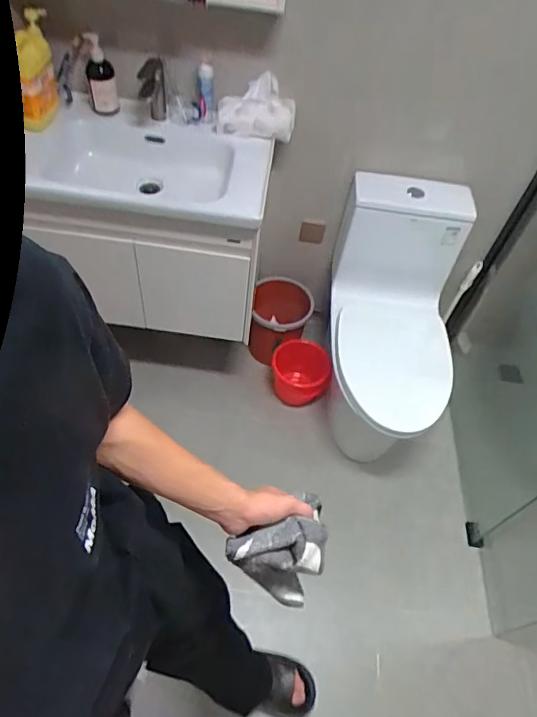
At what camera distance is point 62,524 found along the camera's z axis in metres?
0.393

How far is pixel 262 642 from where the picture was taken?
1.471m

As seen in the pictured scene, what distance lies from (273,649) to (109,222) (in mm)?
1293

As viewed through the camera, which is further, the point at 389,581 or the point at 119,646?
the point at 389,581

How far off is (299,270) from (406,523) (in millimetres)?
1002

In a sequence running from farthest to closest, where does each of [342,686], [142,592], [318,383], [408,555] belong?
[318,383], [408,555], [342,686], [142,592]

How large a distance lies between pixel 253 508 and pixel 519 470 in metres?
1.983

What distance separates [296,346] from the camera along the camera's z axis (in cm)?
188.6

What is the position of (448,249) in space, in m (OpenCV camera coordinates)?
(0.589, -0.357, 1.637)

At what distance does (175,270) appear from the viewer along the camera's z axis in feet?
4.751

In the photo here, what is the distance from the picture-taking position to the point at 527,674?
1505 mm

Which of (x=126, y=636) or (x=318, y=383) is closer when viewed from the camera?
(x=126, y=636)

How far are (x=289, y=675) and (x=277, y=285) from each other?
1.319 metres

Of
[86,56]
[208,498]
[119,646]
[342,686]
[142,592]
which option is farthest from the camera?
[342,686]

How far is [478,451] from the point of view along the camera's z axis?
2.334 meters

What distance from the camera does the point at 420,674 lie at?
1465 millimetres

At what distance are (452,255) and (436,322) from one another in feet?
0.765

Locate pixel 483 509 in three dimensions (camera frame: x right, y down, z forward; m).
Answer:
(0.974, 0.683, 2.268)

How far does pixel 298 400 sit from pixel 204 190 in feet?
2.873

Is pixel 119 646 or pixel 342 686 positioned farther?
pixel 342 686

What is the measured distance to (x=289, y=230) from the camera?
1.903 meters

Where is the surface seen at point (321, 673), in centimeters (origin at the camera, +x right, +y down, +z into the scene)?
(15.6, 92.4, 146.8)

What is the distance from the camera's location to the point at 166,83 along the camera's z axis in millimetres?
1337
